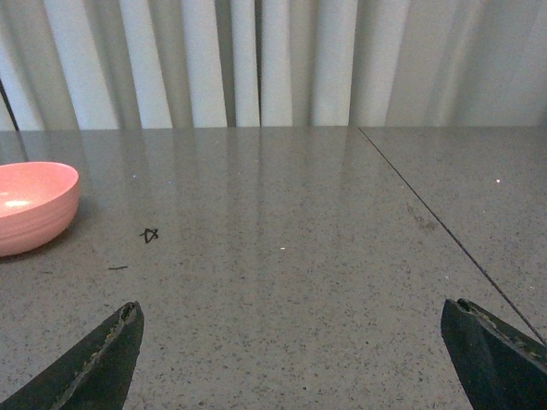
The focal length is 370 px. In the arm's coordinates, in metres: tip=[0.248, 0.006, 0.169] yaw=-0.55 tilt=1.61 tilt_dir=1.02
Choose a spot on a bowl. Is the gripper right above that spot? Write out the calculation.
Bowl: at (31, 210)
Spot straight below the gripper: below the image
Error right in the image ≈ -0.194 m
Error up in the image ≈ 0.196 m
Image right, in the arm's axes = (cos(yaw), sin(yaw)) = (cos(-0.55), sin(-0.55)) = (0.853, -0.523)
Image up, in the arm's axes = (-sin(yaw), cos(yaw)) = (0.523, 0.853)
Move = error right × image right + error up × image up = -0.194 × (0.853, -0.523) + 0.196 × (0.523, 0.853) = (-0.063, 0.269) m
Goal = tip + move = (0.248, 0.006) + (-0.063, 0.269) = (0.185, 0.275) m
Distance to move = √((-0.063)² + 0.269²) = 0.276 m
Lined up (within 0.02 m)? 0.276 ≥ 0.02, so no
